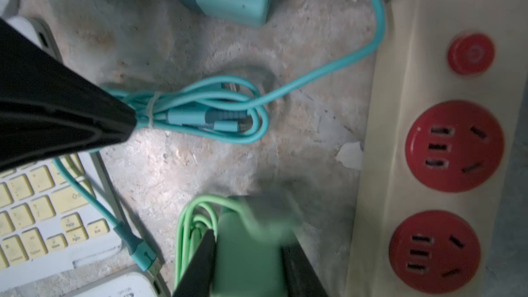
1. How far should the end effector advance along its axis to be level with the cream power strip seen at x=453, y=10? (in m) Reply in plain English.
Projected onto the approach axis, the distance from the fingertips to the cream power strip seen at x=453, y=10 comes to 0.034m.
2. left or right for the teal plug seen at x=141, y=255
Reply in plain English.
In this image, the teal plug seen at x=141, y=255 sits on the gripper's left.
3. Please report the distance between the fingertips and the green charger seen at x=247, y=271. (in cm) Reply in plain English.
The green charger seen at x=247, y=271 sits 2.0cm from the gripper's fingertips.
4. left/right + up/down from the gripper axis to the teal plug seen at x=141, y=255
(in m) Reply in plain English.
In the tool frame, pointing the fingers straight at the teal plug seen at x=141, y=255 calls for a shift of 0.065m to the left and 0.046m down.
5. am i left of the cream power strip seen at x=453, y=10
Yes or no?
yes
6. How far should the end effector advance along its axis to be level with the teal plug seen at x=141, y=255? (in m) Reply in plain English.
Along where the gripper points, the separation between its tips and the teal plug seen at x=141, y=255 is 0.024m.
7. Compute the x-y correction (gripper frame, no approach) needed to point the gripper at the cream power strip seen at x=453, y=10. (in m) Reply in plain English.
The alignment correction needed for the cream power strip seen at x=453, y=10 in the gripper's frame is 0.083m to the right and 0.085m up.
